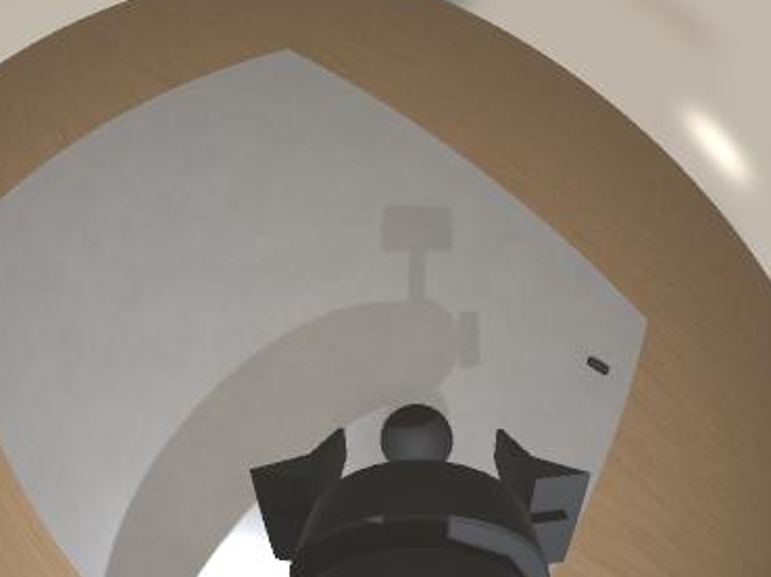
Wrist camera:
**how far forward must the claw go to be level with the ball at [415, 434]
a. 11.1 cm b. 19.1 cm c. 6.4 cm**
a

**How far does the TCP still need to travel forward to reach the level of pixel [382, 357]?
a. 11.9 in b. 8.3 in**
b

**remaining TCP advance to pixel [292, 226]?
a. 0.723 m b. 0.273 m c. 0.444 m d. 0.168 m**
b

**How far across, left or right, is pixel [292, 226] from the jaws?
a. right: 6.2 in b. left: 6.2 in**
b

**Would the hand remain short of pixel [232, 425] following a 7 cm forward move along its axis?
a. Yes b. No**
a

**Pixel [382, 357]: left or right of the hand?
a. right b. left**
b

